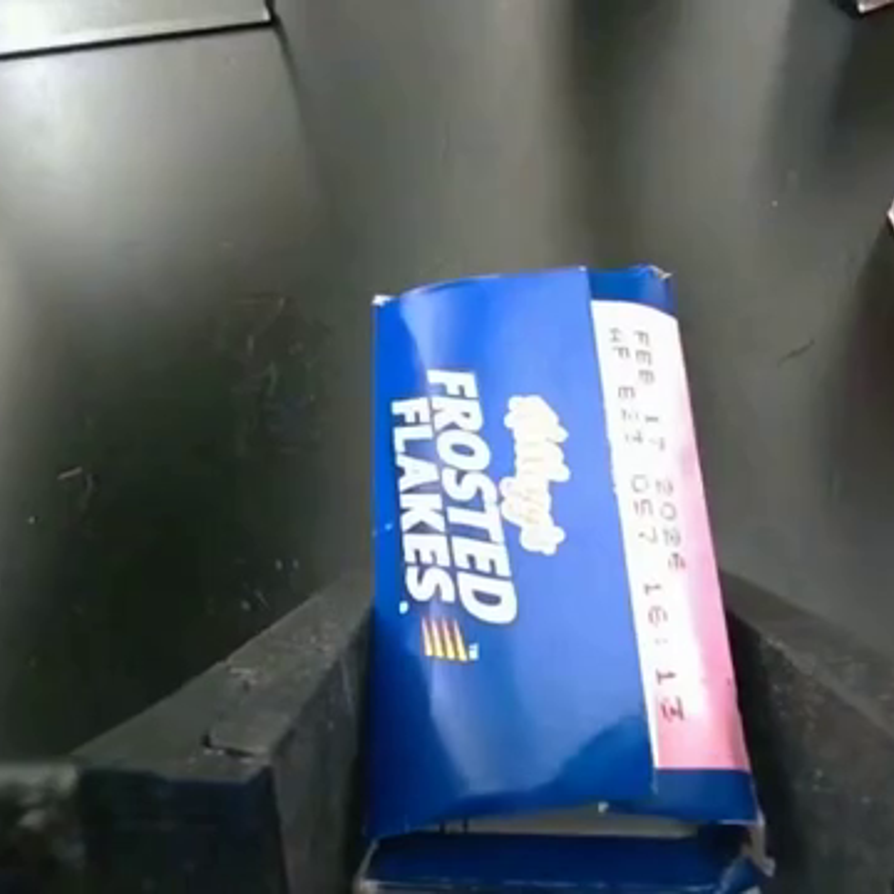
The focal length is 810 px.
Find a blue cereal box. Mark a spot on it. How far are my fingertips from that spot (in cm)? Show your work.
Where the fingertips would meet: pixel (541, 595), depth ~ 11.0 cm
Blue cereal box: pixel (555, 718), depth ~ 7.7 cm
Forward = object depth - fingertip depth = 7.7 - 11.0 = -3.3 cm
Right of the fingertips ~ -0.2 cm
Down from the fingertips ~ 0.6 cm
Straight-line distance = sqrt(forward**2 + right**2 + down**2) = sqrt((-3.3)**2 + (-0.2)**2 + 0.6**2) = 3.4 cm
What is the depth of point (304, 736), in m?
0.064
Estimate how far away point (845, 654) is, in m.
0.076
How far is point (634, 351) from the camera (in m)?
0.095
